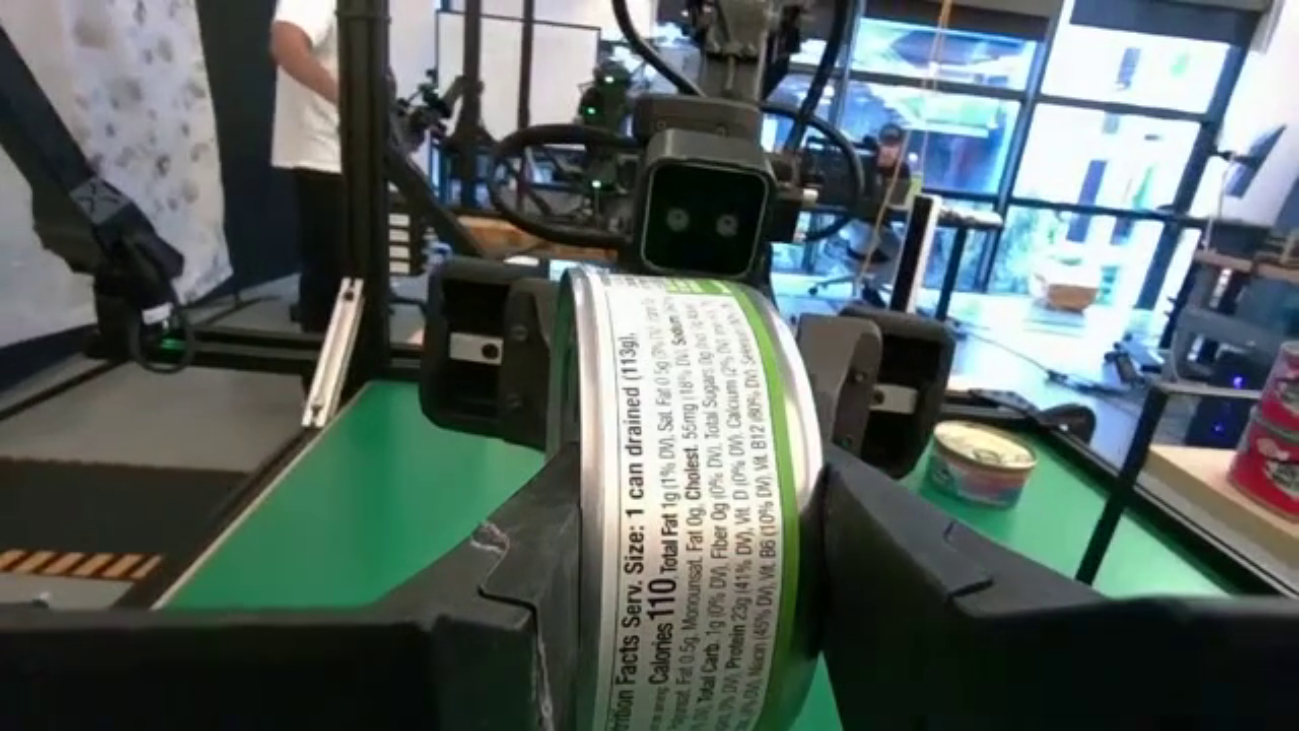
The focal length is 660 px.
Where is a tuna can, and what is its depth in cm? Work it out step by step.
Position in the image: (682, 407)
Edges: (581, 500), (814, 500)
Size in the image = 814 − 581 = 233 px
True size ≈ 3.2 cm
Distance = focal length × true size / size in the image = 660 × 3.2 / 233 = 9.1 cm
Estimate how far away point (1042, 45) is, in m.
4.130
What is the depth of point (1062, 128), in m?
4.262
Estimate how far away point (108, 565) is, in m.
1.531
